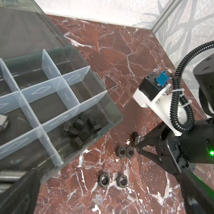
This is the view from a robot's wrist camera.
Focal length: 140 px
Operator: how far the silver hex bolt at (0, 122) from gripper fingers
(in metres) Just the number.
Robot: 0.206
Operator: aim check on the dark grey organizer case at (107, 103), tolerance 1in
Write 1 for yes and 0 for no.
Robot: 0
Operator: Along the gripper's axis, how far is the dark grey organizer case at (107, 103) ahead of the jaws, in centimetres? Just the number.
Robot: 21.7
